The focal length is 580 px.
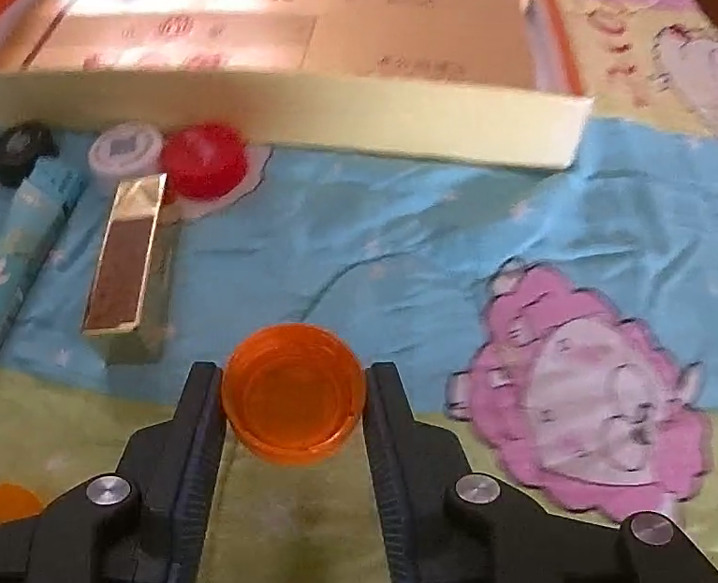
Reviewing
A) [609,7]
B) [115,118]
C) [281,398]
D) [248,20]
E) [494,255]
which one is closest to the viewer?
[281,398]

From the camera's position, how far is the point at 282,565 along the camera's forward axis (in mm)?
128

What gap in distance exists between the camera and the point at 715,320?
167 millimetres

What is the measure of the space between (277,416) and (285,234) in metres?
0.083

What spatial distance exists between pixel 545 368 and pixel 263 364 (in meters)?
0.083

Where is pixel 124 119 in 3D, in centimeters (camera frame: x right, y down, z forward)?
(-9.3, -6.8, 21.0)

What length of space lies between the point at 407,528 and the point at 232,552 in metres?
0.072

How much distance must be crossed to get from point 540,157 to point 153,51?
18.5 centimetres

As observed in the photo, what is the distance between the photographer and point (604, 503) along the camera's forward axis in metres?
0.135

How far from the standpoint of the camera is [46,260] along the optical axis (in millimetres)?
180

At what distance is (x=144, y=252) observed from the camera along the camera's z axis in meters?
0.161

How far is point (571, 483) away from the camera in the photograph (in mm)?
139

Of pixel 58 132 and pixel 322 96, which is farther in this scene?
pixel 58 132

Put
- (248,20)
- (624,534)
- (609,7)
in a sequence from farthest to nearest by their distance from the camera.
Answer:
1. (609,7)
2. (248,20)
3. (624,534)

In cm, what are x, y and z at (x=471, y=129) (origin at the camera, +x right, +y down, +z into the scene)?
(4.0, -5.5, 19.2)

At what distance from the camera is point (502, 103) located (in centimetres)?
18.1

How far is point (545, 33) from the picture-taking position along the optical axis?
0.780ft

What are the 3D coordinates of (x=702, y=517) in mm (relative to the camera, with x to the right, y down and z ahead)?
(96, 64, 131)

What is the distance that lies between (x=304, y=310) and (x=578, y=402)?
8.4 centimetres

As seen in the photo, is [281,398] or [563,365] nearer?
[281,398]

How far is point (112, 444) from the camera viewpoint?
144 mm

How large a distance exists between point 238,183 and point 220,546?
12.2 cm

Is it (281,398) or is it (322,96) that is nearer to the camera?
(281,398)
